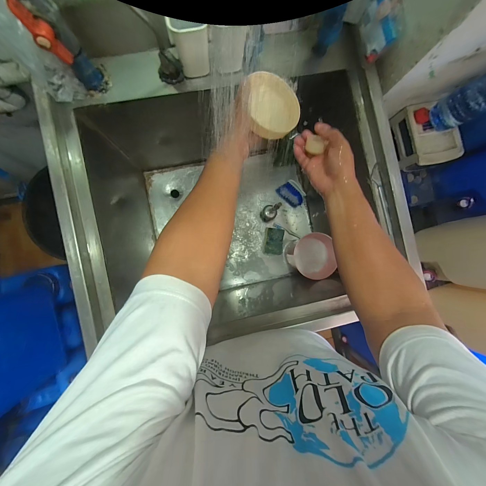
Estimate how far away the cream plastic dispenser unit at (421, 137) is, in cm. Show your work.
Endpoints: (395, 145), (459, 131)
Physical span ≈ 18.5 cm
Span in the image = sqrt((459 - 395)^2 + (145 - 131)^2) = 66 px
Focal length ≈ 220 px
Depth = focal length * physical span / span in the image = 220 * 18.5 / 66 = 61.7 cm
